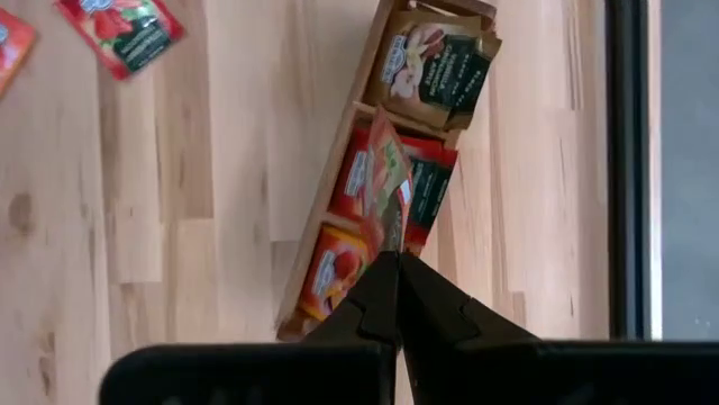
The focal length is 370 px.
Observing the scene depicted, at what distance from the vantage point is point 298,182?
29.0 cm

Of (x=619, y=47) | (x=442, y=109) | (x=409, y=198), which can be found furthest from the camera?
(x=619, y=47)

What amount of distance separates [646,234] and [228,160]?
0.33 meters

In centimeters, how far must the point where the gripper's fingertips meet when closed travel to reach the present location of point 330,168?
15.0

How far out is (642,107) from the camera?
27.9 cm

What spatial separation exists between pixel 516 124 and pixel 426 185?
0.12 metres

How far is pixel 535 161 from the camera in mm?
293

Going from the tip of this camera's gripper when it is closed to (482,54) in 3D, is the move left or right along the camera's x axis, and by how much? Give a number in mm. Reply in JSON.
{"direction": "right", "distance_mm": 58}

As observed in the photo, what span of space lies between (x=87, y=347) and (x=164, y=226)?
11.6 centimetres

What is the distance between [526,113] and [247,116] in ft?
0.73

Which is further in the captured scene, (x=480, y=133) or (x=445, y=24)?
(x=480, y=133)

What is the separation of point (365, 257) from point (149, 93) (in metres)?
0.21

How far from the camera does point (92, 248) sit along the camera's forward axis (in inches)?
11.32

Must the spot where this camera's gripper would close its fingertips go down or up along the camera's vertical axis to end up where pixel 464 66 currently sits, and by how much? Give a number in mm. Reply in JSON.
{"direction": "up", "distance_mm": 98}

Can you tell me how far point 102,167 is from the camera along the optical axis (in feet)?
0.94

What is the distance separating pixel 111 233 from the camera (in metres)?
0.29

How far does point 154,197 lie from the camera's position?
0.29 metres

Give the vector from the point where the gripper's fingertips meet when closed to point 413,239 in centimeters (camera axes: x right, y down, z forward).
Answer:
(2.0, 0.5, 12.2)

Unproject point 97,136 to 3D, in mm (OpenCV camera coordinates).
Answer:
(-212, -52, 285)

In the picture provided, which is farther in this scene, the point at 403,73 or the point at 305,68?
the point at 305,68

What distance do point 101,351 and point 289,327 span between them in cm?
17.1

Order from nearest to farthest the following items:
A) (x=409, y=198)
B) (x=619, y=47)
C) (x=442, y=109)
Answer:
(x=409, y=198)
(x=442, y=109)
(x=619, y=47)

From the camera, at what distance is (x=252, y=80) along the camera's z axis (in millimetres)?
287

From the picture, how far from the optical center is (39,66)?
0.28 meters

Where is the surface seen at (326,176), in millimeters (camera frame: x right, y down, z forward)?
(-28, -18, 256)

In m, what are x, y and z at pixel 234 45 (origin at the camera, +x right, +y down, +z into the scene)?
(-0.104, -0.123, 0.286)

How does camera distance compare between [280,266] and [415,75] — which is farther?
[280,266]
